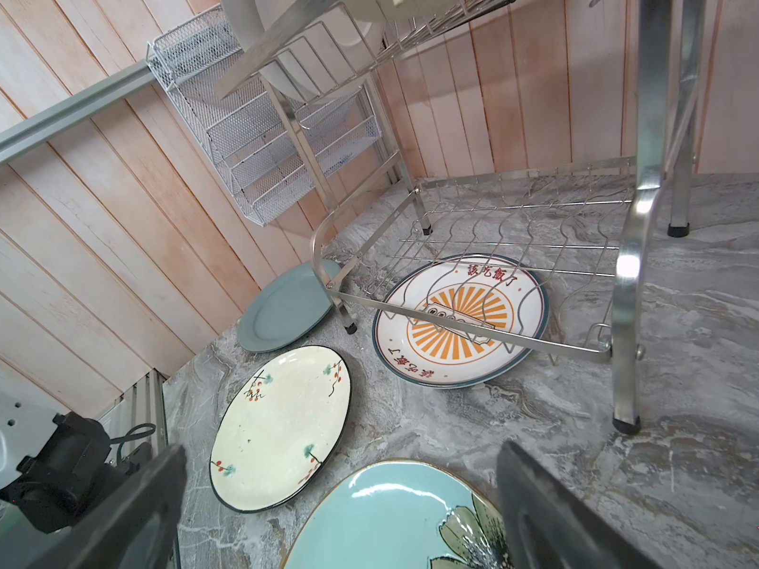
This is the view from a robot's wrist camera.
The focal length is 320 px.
### how far from the pale blue plate at (401, 516) are the gripper tips right now
~223 mm

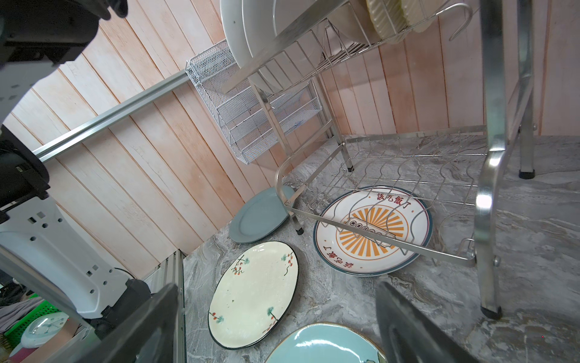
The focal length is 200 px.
### how far from the pale blue plate at (323, 342) are the gripper tips right now
~241 mm

